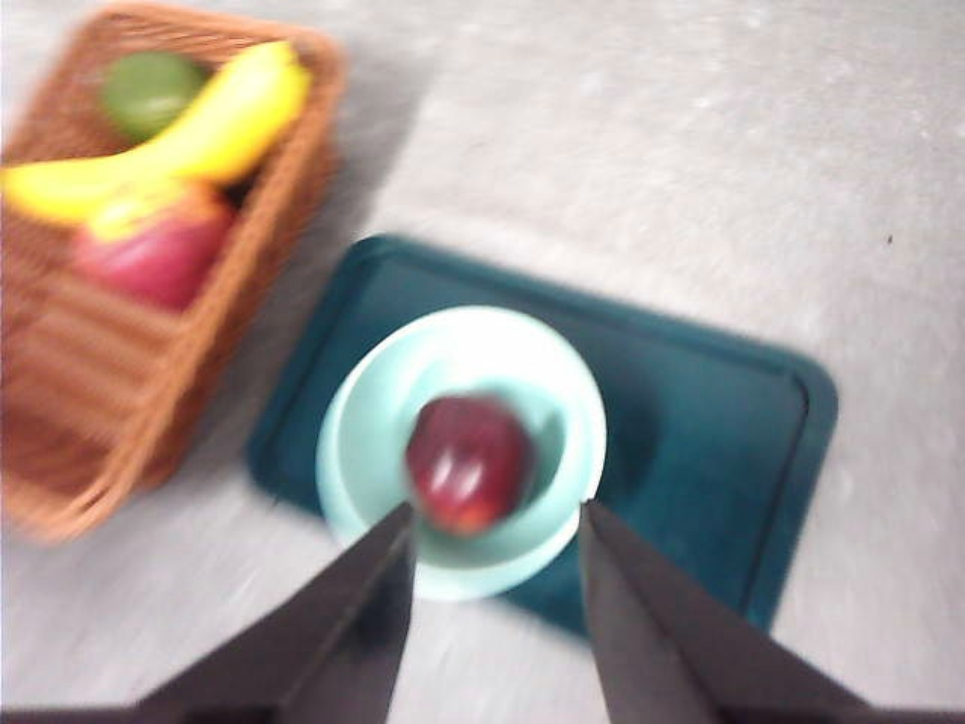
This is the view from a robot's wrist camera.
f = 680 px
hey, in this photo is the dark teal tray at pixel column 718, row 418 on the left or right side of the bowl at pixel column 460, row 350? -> right
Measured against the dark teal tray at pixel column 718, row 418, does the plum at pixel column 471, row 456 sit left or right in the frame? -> left
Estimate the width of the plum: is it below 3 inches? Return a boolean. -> true
